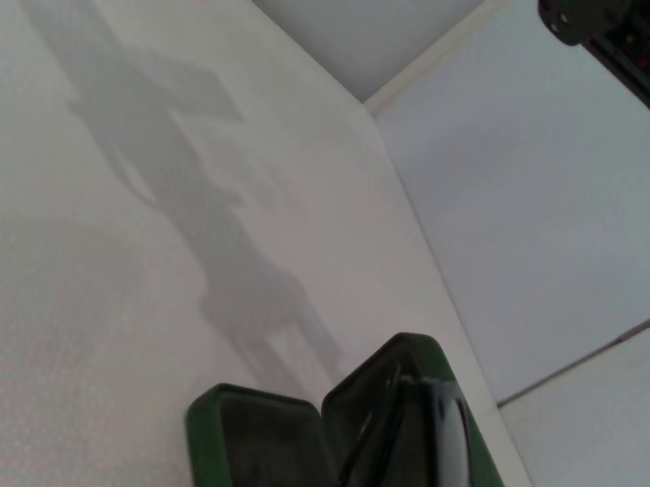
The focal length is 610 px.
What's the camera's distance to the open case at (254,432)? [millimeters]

224mm

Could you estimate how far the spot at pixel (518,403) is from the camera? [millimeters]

475mm

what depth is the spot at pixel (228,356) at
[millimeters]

255mm

